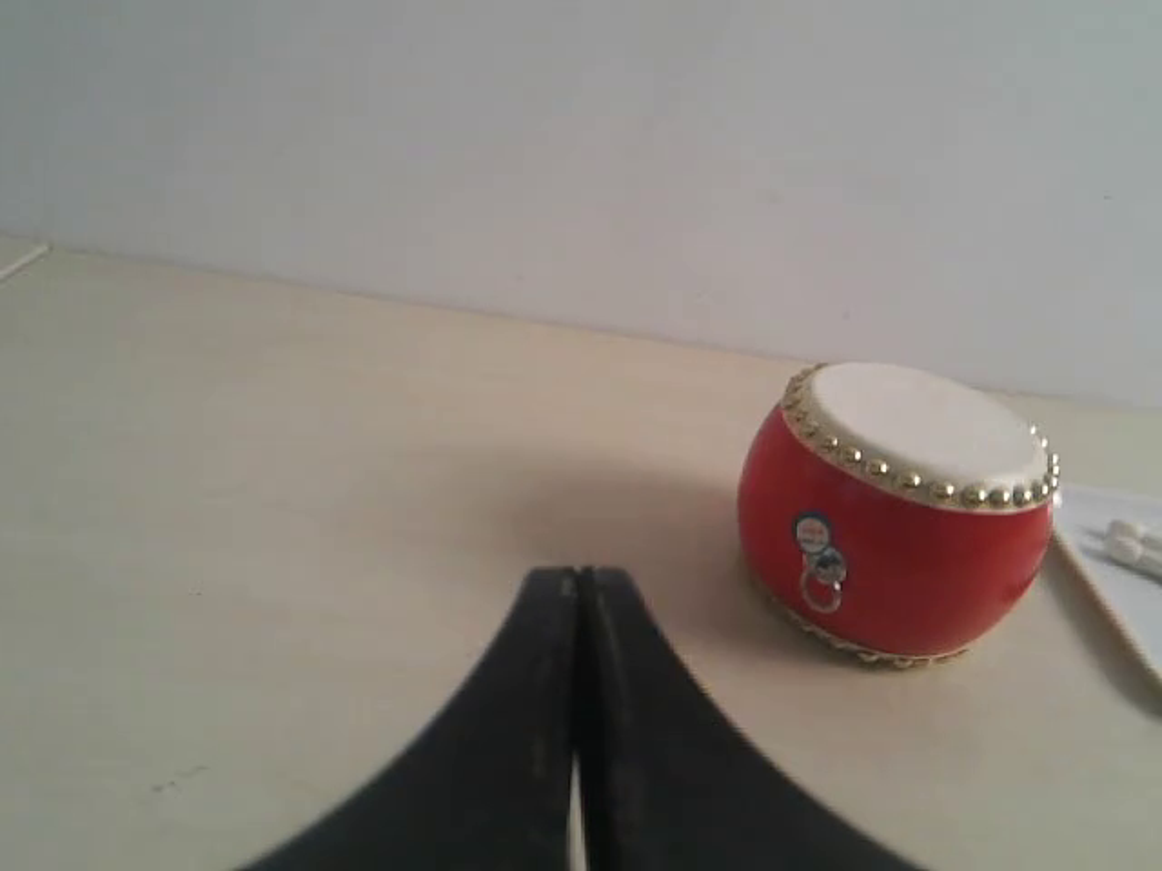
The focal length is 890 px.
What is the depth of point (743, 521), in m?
0.438
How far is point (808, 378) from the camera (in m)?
0.428
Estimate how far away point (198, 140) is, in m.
0.626
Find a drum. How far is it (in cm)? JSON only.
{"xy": [897, 490], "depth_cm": 36.8}
